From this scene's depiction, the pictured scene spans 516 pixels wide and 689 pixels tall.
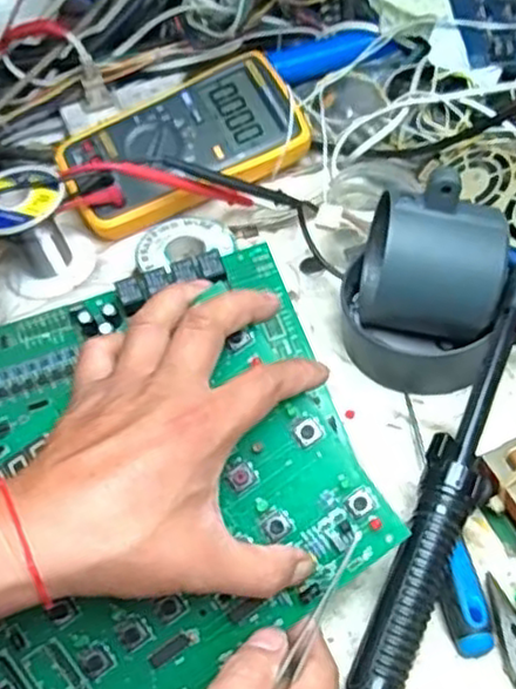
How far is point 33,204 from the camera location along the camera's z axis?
20.64 inches

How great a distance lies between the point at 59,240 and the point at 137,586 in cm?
31.6

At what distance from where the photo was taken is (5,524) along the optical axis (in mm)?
295

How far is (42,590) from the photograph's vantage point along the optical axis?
0.961ft

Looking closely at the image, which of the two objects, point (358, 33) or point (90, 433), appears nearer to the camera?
point (90, 433)

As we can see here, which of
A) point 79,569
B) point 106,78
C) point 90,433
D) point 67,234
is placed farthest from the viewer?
point 106,78

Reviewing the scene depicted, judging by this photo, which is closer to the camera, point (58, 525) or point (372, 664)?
point (58, 525)

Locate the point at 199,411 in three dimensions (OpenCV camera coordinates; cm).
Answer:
(-2.4, 2.9, 32.7)

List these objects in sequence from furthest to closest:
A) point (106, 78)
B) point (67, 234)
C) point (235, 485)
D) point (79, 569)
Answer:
point (106, 78) > point (67, 234) > point (235, 485) > point (79, 569)

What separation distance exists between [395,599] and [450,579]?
34 millimetres

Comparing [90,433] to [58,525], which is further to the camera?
[90,433]

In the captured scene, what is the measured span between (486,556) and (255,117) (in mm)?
364

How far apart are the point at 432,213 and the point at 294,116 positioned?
0.187 metres

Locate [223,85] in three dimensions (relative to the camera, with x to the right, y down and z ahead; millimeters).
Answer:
(-24, -191, 596)

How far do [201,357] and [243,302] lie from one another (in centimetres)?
3.8

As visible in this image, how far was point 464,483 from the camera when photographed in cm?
38.2

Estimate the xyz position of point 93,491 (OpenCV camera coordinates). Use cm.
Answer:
(-6.5, 5.9, 30.5)

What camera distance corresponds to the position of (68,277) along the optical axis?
0.570 meters

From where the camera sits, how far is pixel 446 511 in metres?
0.377

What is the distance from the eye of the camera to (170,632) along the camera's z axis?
0.363m

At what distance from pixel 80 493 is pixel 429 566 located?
17.4cm

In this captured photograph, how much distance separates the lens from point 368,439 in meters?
0.464

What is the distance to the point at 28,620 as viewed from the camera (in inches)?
14.57
